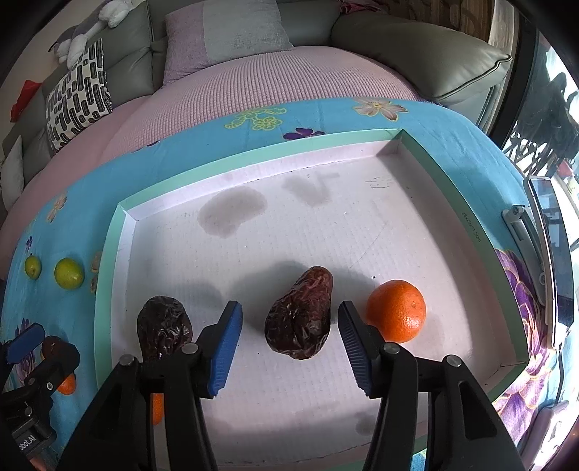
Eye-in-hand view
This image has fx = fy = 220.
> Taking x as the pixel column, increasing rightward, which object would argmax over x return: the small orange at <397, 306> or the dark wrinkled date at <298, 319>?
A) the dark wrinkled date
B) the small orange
B)
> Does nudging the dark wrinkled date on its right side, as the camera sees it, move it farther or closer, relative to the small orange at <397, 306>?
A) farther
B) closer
A)
